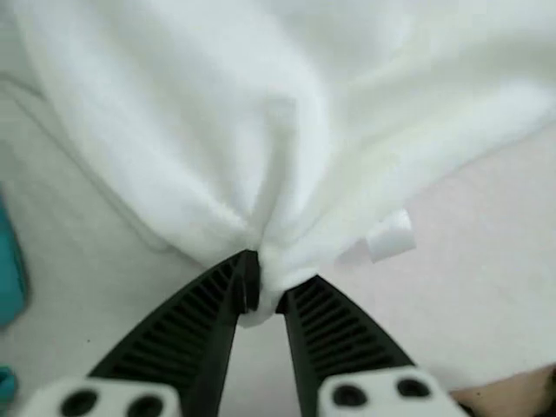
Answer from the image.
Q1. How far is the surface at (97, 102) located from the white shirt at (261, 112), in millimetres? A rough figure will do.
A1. 58 millimetres

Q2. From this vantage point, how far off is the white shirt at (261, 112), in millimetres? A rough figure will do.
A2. 141 millimetres

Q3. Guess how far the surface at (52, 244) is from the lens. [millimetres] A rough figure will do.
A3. 139 millimetres

